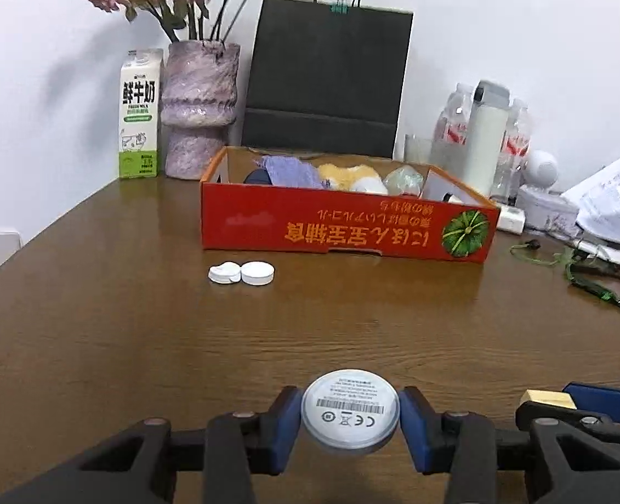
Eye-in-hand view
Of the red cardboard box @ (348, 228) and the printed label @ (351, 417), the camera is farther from the red cardboard box.
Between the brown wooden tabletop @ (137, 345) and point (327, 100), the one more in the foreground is the brown wooden tabletop @ (137, 345).
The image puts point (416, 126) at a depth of 77.0 cm.
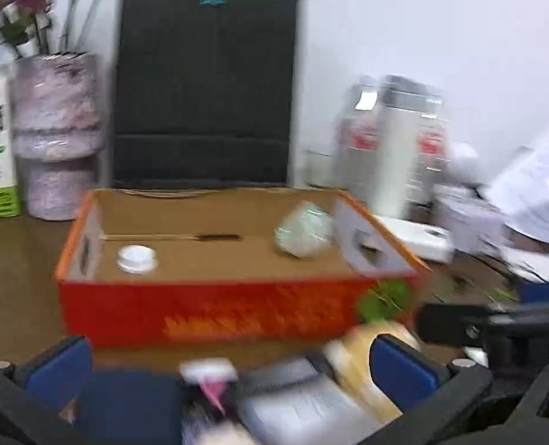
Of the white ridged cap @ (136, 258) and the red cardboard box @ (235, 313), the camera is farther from the white ridged cap.
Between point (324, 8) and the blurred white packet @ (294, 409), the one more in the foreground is the blurred white packet @ (294, 409).
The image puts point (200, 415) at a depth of 25.6 cm.
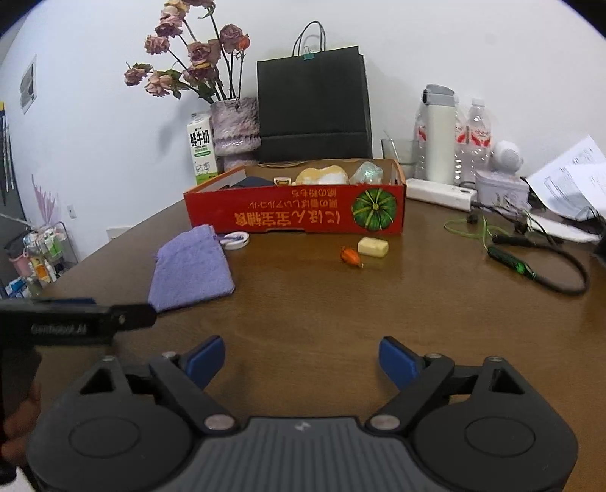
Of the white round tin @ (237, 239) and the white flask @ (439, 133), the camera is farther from the white flask.
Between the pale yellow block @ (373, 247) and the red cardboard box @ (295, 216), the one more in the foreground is the pale yellow block.
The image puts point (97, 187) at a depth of 104.7 cm.
